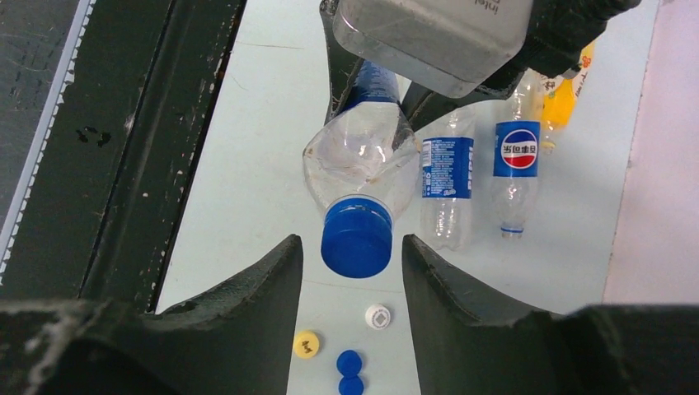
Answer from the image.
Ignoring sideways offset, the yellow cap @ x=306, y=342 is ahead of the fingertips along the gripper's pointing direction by 4.8 centimetres.
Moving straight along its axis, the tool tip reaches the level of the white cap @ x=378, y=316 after 8.6 centimetres.
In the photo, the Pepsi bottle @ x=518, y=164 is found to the right of the gripper.
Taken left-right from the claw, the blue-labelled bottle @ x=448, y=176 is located 11.7 centimetres right.
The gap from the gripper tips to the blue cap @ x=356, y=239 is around 0.5 centimetres.
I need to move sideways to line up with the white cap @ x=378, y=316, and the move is 3.4 centimetres right.
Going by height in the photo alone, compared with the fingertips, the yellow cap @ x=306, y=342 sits lower.
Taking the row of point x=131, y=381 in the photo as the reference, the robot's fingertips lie above it.
